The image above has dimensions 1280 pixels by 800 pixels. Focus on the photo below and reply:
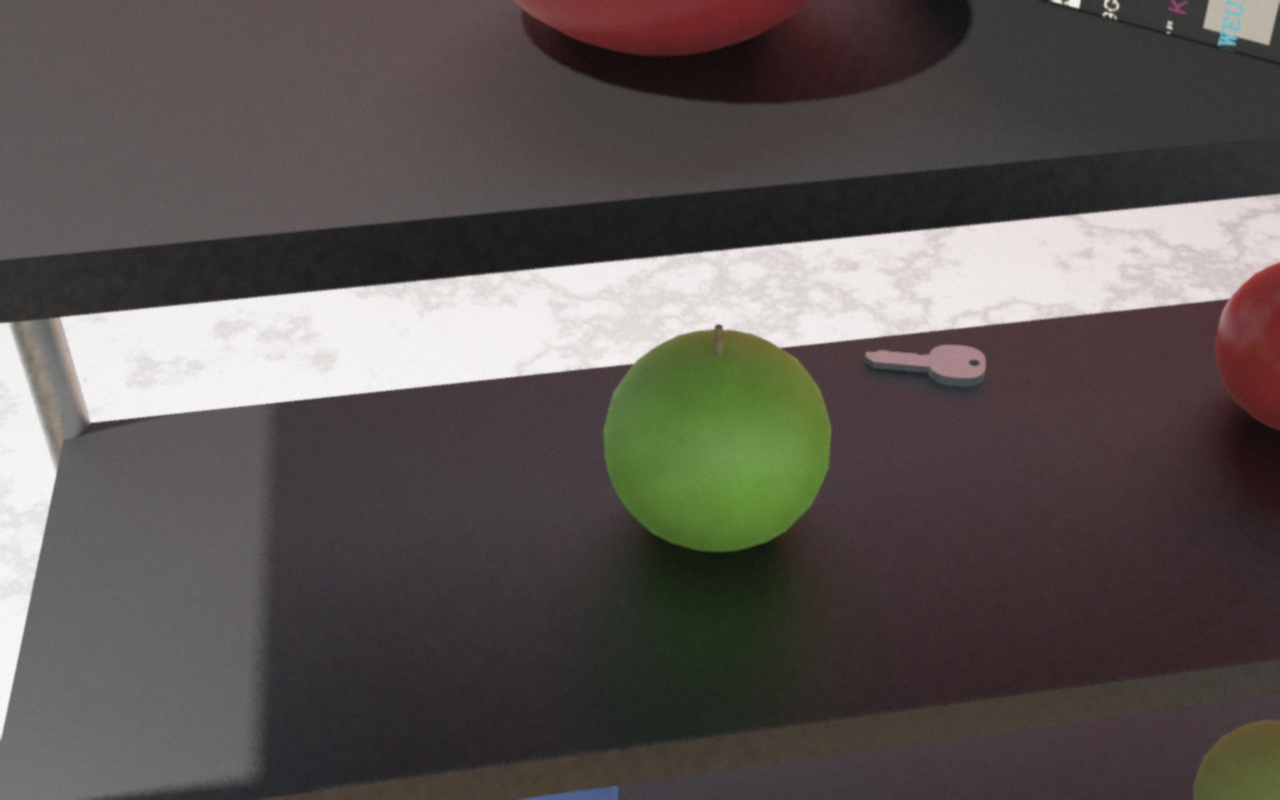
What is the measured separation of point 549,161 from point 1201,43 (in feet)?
0.54

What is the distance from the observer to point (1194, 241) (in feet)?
7.97

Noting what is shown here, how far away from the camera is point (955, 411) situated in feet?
1.79

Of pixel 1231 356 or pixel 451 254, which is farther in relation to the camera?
pixel 1231 356

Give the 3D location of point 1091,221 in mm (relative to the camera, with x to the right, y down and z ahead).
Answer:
(706, -279, 2481)

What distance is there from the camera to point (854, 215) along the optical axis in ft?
1.11

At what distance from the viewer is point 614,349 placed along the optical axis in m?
2.23

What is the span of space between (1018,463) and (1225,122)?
0.19m

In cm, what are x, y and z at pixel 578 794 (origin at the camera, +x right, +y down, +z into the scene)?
(-2.0, 13.1, 52.9)

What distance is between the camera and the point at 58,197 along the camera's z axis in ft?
1.09

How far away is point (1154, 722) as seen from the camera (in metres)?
0.65

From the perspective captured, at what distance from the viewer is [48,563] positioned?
493 mm

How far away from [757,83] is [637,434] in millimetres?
127

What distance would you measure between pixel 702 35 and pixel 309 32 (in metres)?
0.10

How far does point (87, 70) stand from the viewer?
0.38 m

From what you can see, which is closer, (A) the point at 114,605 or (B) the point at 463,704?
(B) the point at 463,704

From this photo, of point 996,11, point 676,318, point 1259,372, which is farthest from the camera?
point 676,318
